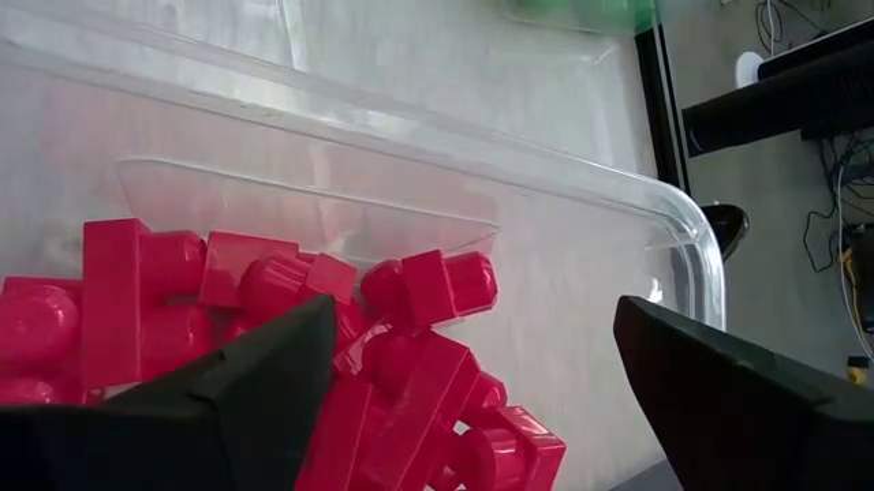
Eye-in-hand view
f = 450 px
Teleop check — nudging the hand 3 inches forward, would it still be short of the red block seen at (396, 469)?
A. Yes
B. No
B.
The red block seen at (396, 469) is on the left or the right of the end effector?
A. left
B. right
A.
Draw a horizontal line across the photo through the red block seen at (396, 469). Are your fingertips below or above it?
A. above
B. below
A.
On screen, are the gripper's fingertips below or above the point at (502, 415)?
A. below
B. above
B.
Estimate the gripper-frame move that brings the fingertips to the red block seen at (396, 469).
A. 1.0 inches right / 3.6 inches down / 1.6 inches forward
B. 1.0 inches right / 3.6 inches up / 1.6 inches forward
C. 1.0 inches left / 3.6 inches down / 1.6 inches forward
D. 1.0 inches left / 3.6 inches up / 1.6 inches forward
C.
